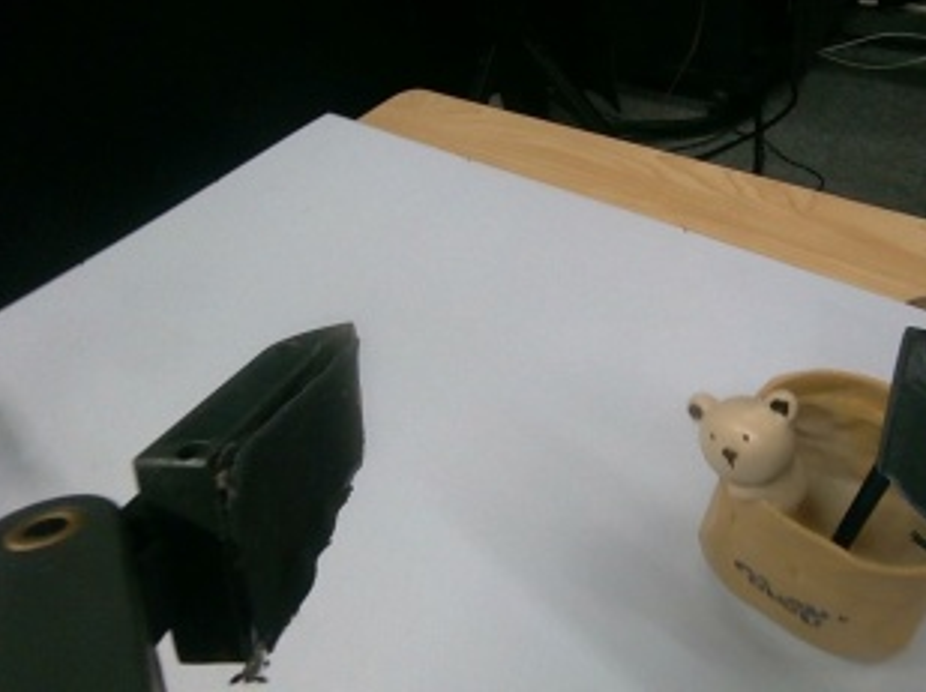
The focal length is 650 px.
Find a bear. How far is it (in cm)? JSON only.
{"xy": [744, 420], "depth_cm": 18.9}
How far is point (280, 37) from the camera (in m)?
1.189
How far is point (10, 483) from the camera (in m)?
0.363
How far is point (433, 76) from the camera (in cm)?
149.9
